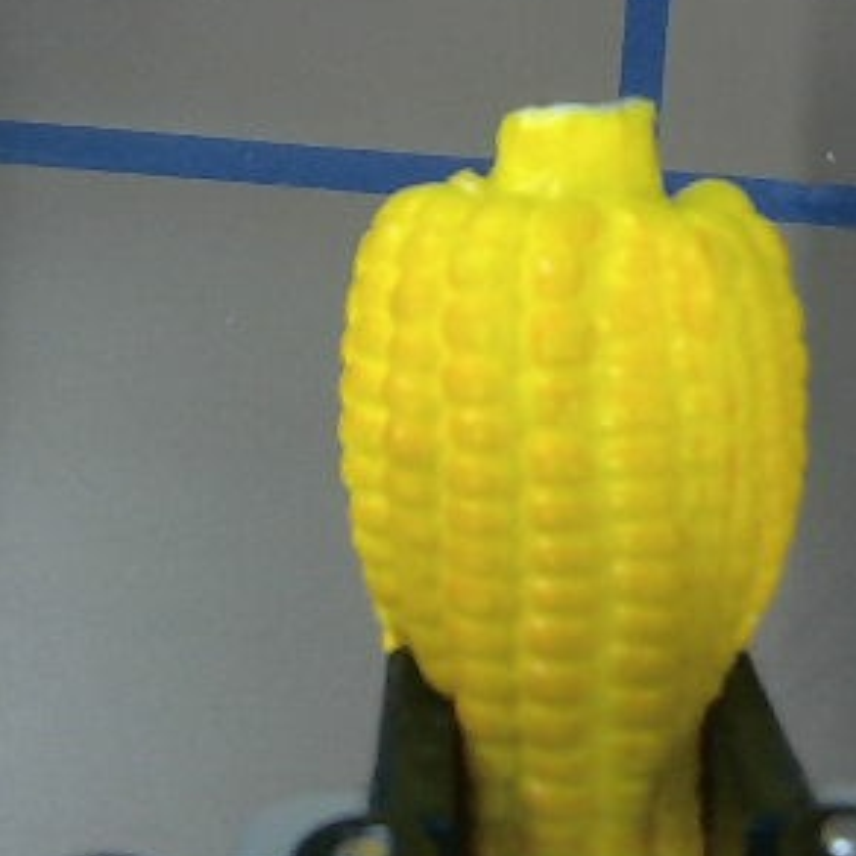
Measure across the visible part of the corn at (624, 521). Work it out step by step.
Real span ≈ 4.4 cm
Opposite edges: (353, 521), (792, 521)
Span in the image = 792 - 353 = 439 px
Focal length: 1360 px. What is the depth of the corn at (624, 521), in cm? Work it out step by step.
Depth = focal length × real span / span in the image = 1360 × 4.4 / 439 = 13.6 cm
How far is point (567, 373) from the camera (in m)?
0.125
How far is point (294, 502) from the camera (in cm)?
31.2
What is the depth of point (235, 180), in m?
0.313
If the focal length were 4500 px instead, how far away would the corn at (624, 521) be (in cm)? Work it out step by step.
Depth = focal length × real span / span in the image = 4500 × 4.4 / 439 = 45.1 cm
